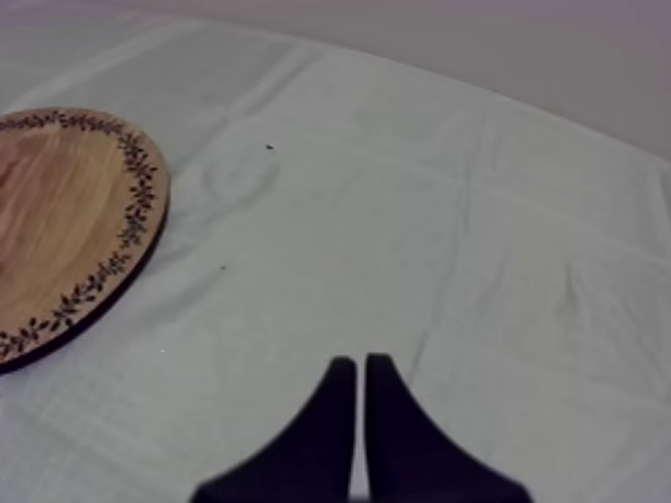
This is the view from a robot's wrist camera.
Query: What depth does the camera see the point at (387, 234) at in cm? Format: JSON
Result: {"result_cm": 37.9}
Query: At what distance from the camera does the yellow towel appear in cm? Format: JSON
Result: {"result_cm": null}
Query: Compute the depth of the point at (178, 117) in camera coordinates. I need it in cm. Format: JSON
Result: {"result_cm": 44.5}
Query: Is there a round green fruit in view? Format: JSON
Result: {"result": false}
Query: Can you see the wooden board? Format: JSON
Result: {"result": true}
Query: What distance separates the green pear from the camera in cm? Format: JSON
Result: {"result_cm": null}
